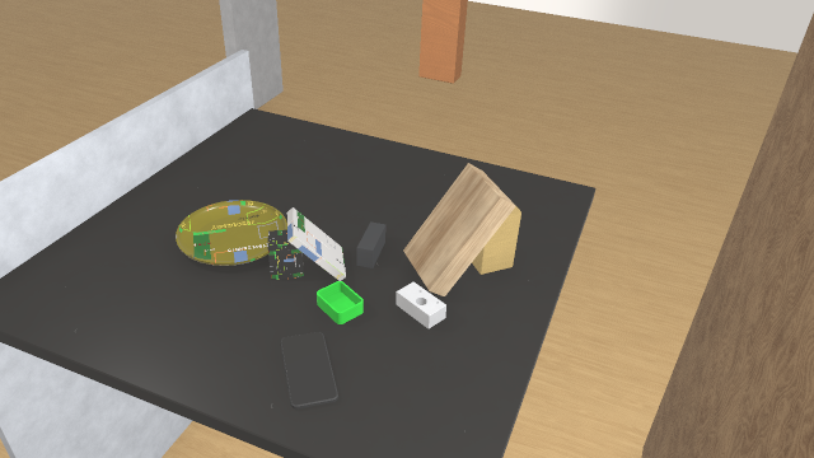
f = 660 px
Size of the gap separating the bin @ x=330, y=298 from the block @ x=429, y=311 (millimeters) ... 60
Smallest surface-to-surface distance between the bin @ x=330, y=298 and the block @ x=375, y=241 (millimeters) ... 81
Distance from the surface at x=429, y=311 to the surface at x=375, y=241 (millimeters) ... 203
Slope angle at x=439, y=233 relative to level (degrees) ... 55
